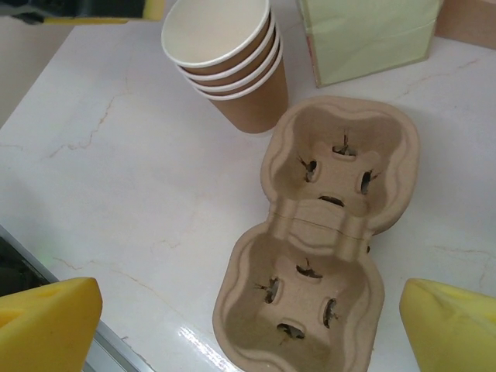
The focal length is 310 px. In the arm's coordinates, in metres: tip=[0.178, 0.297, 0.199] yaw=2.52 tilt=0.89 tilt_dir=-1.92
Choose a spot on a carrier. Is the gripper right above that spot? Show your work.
Carrier: at (325, 233)
Where the gripper would land: (314, 303)
Offset right in the image ≈ 0.016 m
Offset up in the image ≈ 0.045 m
Image right, in the arm's axes = (cos(yaw), sin(yaw)) = (cos(2.52), sin(2.52)) = (-0.813, 0.582)
Image up, in the arm's axes = (-sin(yaw), cos(yaw)) = (-0.582, -0.813)
Move = offset right × image right + offset up × image up = 0.016 × (-0.813, 0.582) + 0.045 × (-0.582, -0.813) = (-0.039, -0.027) m
New position = tip + move = (0.178, 0.297) + (-0.039, -0.027) = (0.139, 0.270) m
Distance to move = √((-0.039)² + (-0.027)²) = 0.047 m
Lined up (within 0.02 m)? 0.047 ≥ 0.02, so no
